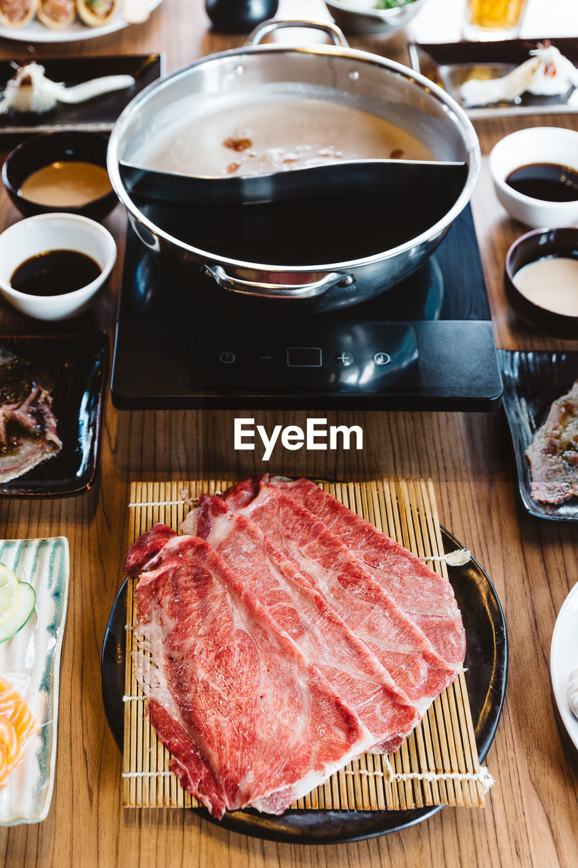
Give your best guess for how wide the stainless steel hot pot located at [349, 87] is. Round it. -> 12 inches
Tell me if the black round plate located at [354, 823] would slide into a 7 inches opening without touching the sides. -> no
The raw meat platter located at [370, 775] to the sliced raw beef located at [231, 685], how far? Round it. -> 4 inches
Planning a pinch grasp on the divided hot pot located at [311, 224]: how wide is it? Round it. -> 11 inches
